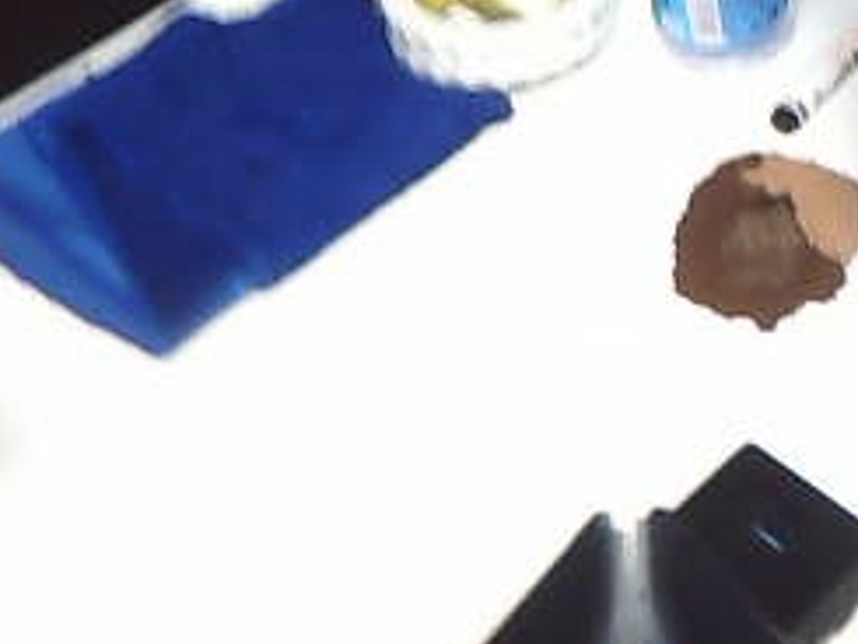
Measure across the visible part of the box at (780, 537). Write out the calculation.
Actual size: about 6.7 cm
Endpoints: (717, 474), (853, 610)
Size in the image = sqrt((853 - 717)^2 + (610 - 474)^2) = 192 px
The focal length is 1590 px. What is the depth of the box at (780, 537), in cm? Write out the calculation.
Distance = focal length * actual size / size in the image = 1590 * 6.7 / 192 = 55.5 cm
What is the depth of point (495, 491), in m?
0.606
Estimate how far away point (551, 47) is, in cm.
75.8
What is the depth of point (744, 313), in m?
0.649
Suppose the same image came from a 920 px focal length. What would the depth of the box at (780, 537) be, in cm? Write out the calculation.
Distance = focal length * actual size / size in the image = 920 * 6.7 / 192 = 32.1 cm
